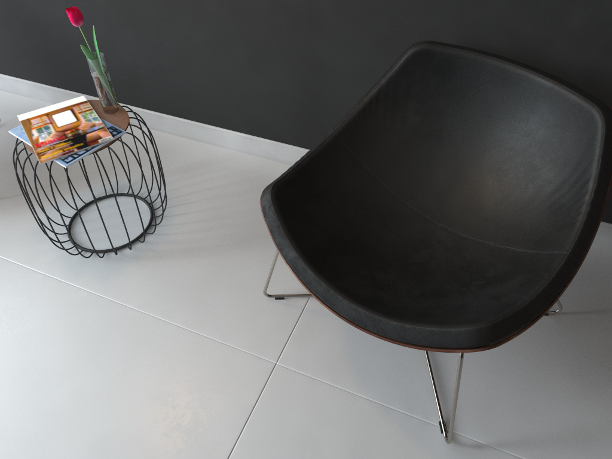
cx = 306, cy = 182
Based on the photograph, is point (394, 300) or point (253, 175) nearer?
point (394, 300)

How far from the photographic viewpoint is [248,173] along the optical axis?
2190mm

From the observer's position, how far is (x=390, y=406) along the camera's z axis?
1.43m

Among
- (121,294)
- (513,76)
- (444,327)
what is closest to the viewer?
(444,327)

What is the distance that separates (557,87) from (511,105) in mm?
142

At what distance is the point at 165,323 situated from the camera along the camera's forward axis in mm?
1641

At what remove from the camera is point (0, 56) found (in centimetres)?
256

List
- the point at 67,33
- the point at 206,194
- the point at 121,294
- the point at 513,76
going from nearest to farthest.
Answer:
the point at 513,76
the point at 121,294
the point at 206,194
the point at 67,33

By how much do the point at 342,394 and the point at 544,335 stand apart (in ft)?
2.12

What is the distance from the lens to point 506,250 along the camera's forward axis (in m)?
1.38

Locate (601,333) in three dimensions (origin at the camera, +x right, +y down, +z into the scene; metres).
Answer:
(0.89, 0.46, 1.60)

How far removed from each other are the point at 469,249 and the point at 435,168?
284mm

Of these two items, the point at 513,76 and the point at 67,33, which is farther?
the point at 67,33

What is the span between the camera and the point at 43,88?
8.42 feet

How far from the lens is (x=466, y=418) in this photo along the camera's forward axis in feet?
4.61

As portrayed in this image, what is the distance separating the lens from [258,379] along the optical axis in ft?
4.91

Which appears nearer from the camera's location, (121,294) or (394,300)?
(394,300)

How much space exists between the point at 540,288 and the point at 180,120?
1.65m

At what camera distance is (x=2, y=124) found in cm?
249

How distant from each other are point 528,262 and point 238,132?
4.33 ft

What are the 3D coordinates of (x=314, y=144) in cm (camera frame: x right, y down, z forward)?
(3, -15, 211)

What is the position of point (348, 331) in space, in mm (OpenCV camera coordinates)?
(131, 455, 1613)

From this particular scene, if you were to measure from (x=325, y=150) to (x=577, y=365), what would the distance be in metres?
0.95
